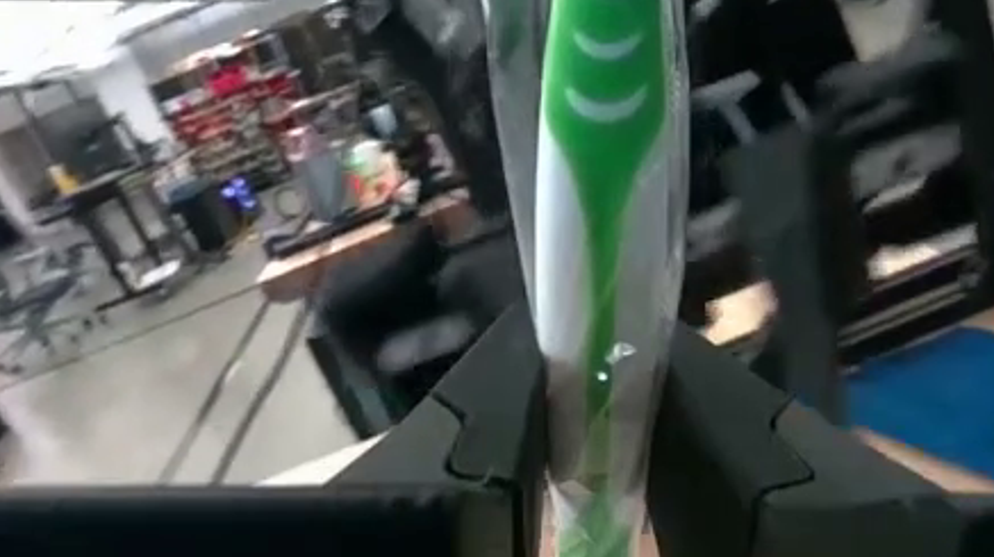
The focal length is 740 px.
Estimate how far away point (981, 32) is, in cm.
53.8
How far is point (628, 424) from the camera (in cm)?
8.8
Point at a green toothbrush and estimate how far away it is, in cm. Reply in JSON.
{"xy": [601, 208], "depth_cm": 7.9}
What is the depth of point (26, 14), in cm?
488.6
